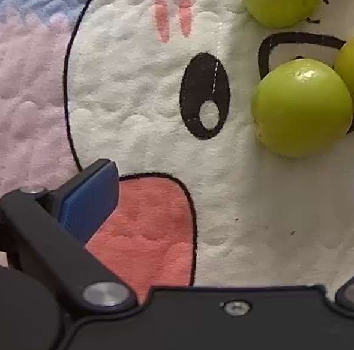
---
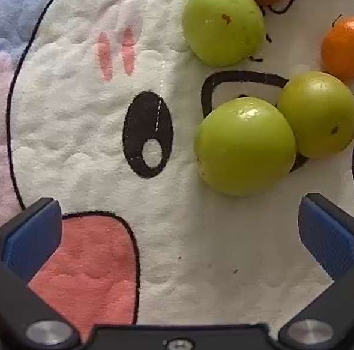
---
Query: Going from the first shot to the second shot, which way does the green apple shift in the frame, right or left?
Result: left
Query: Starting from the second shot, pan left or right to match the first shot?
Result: left
